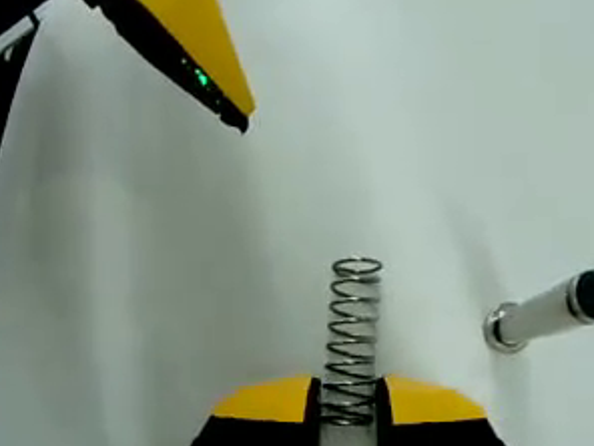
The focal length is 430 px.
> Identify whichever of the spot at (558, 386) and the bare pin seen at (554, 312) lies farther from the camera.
spot at (558, 386)
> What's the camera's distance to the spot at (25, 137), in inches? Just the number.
7.1
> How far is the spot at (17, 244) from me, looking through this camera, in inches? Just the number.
6.3
